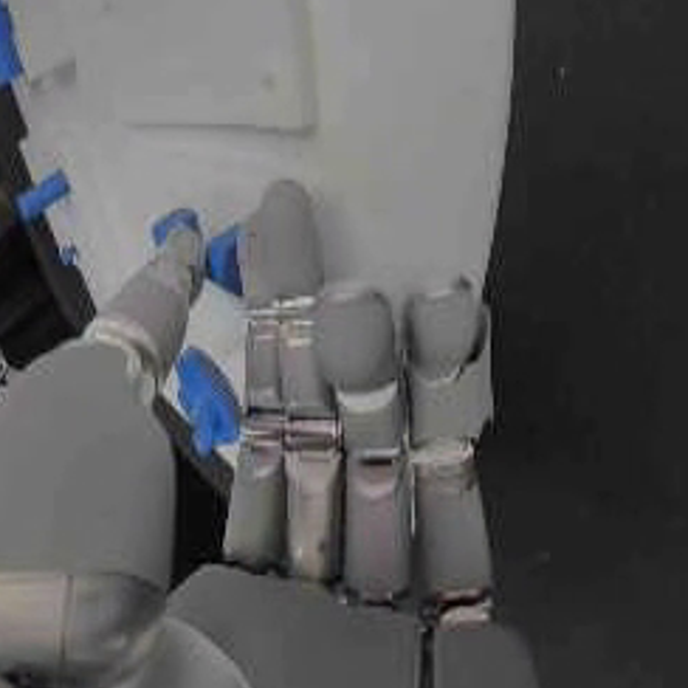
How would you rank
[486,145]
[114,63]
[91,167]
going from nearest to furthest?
[486,145] < [114,63] < [91,167]

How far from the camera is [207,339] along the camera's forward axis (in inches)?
8.44

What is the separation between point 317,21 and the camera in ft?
0.303

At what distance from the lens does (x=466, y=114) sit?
0.088m

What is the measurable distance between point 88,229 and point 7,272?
3.695 ft

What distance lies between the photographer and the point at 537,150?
0.086 metres

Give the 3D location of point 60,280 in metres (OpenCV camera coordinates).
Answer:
(-0.434, -0.085, 0.476)

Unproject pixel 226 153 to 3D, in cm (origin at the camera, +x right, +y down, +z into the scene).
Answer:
(-4.1, -5.8, 13.1)

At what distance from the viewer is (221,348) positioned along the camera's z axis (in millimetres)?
209

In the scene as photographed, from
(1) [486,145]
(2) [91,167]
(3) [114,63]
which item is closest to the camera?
(1) [486,145]

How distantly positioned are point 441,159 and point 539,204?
0.087 ft

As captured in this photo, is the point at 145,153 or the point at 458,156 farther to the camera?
the point at 145,153

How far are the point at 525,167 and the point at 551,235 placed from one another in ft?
0.049

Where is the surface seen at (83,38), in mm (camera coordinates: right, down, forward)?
(-117, -125, 133)

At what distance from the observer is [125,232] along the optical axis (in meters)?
0.214

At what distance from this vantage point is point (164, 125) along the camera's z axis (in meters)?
0.141

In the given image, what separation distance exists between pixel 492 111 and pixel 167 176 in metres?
0.137

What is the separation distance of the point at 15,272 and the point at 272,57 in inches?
52.92

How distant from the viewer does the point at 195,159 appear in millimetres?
140

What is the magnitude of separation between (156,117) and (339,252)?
0.288 ft

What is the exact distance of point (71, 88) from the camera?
16.9 centimetres

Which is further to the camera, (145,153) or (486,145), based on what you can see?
(145,153)
